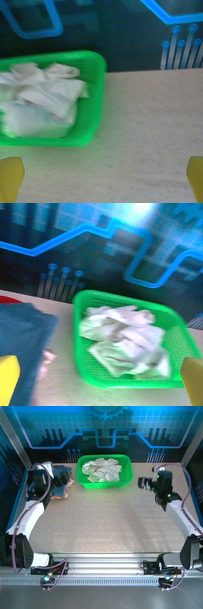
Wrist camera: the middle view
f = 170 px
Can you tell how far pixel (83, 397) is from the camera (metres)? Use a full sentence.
The picture puts pixel (83, 397) at a depth of 0.37m.
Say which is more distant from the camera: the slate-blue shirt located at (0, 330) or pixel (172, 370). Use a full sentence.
Of the pair the slate-blue shirt located at (0, 330) and pixel (172, 370), the one farther out is pixel (172, 370).
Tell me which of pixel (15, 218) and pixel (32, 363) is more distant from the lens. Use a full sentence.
In terms of distance to the camera, between pixel (15, 218) and pixel (32, 363) the larger belongs to pixel (15, 218).
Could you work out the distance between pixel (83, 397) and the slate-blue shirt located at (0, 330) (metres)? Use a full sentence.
A straight line from pixel (83, 397) to the slate-blue shirt located at (0, 330) would be 0.23m long.
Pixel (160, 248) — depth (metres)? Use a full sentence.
The range from the camera to pixel (160, 248) is 0.44m.
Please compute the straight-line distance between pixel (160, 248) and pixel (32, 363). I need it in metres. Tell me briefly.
Straight-line distance, pixel (160, 248) to pixel (32, 363): 0.40m.
